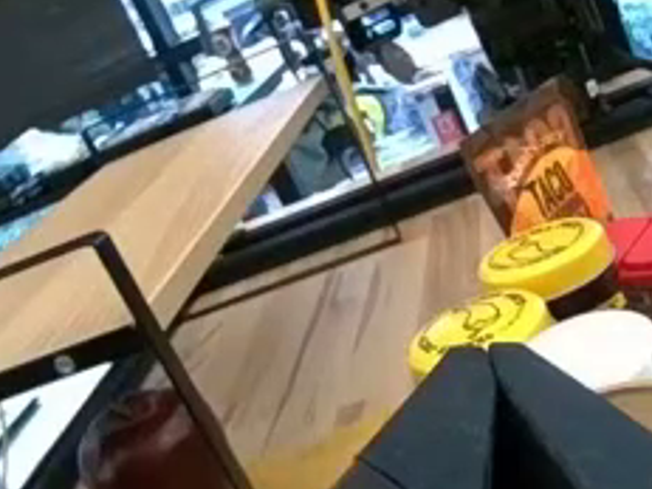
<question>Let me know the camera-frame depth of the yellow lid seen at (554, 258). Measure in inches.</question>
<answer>13.2</answer>
